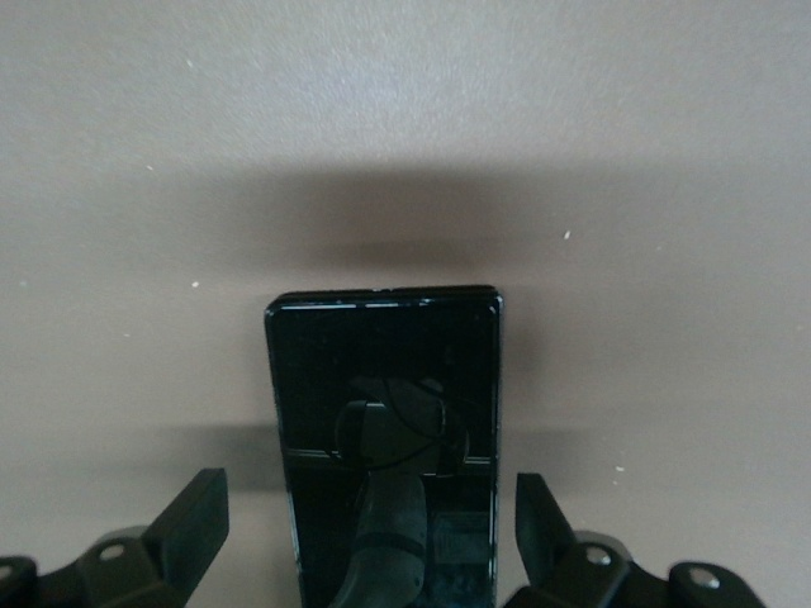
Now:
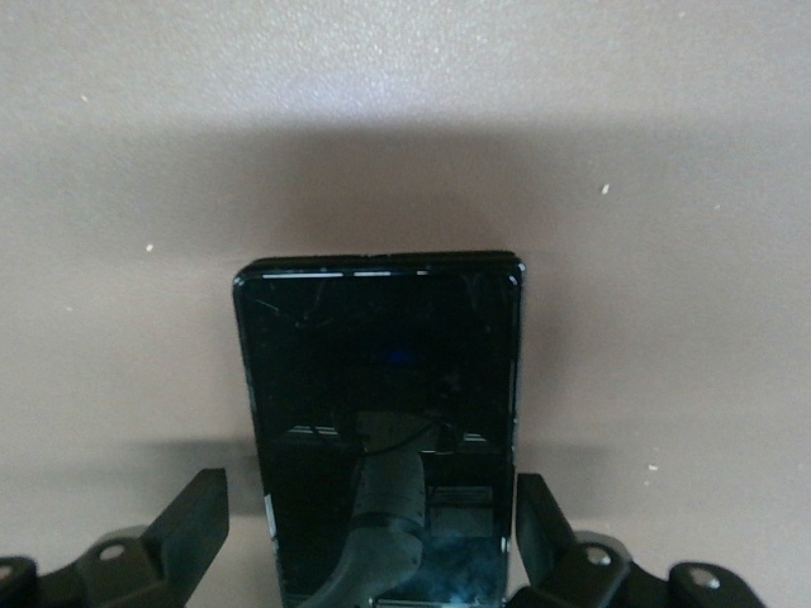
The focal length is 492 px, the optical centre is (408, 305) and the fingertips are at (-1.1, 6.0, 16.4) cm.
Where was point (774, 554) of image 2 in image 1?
[749, 534]
